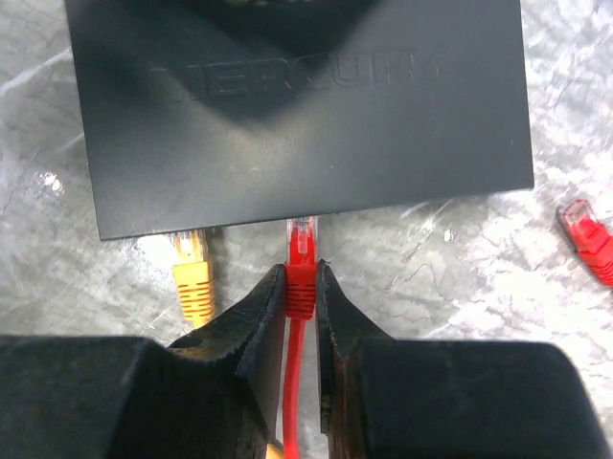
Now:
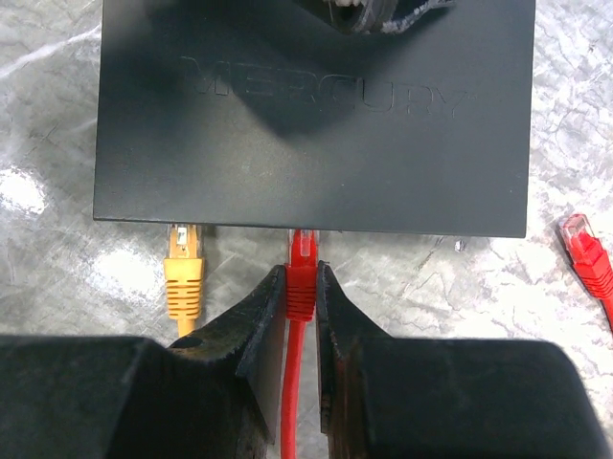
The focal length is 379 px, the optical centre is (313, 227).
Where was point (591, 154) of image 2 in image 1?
[597, 127]
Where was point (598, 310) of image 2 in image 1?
[606, 294]
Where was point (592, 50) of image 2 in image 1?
[597, 10]
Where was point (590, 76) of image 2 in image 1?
[595, 41]
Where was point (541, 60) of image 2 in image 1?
[536, 29]
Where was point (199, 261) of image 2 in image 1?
moved
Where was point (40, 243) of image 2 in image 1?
[40, 258]
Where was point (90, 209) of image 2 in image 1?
[82, 225]
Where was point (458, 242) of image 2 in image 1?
[447, 231]
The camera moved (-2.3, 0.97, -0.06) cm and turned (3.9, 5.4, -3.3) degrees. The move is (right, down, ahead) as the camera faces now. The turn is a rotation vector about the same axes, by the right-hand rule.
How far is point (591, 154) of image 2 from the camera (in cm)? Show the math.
In image 1: (597, 127)
Lens distortion: small
Without the rotation = (597, 127) rotated by (-3.9, -5.4, 3.3) degrees = (546, 174)
Shift in x = 546 - 591 = -45 px
Pixels from centre = 546 - 313 = 233 px
Depth = (focal length * move right - pixels from centre * move ahead) / shift = (379 * (-2.3) - 233 * (-0.06)) / (-45) = (-871.7 - (-13.98)) / (-45) = -857.72 / (-45) = 19.1 cm
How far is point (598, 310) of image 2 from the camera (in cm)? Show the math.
In image 1: (606, 294)
Lens distortion: small
Without the rotation = (606, 294) rotated by (-3.9, -5.4, 3.3) degrees = (552, 331)
Shift in x = 552 - 598 = -46 px
Pixels from centre = 552 - 313 = 239 px
Depth = (focal length * move right - pixels from centre * move ahead) / shift = (379 * (-2.3) - 239 * (-0.06)) / (-46) = (-871.7 - (-14.34)) / (-46) = -857.36 / (-46) = 18.6 cm
